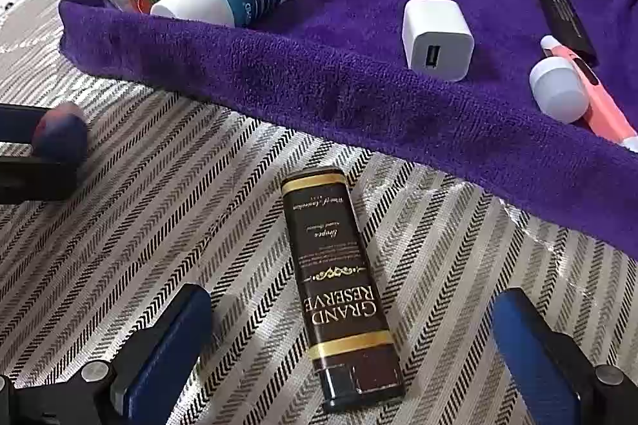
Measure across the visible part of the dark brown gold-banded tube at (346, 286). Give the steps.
True size ≈ 2.2 cm
Endpoints: (300, 299), (373, 279)
Size in pixels = √((373 − 300)² + (299 − 279)²) = 76 px
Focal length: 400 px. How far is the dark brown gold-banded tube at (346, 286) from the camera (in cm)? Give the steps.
Distance from the camera = focal length × true size / size in pixels = 400 × 2.2 / 76 = 11.6 cm
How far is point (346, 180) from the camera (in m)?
0.14
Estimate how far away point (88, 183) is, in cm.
14.2
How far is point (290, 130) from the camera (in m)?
0.15
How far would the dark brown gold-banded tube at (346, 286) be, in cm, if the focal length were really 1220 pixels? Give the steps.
Distance from the camera = focal length × true size / size in pixels = 1220 × 2.2 / 76 = 35.3 cm
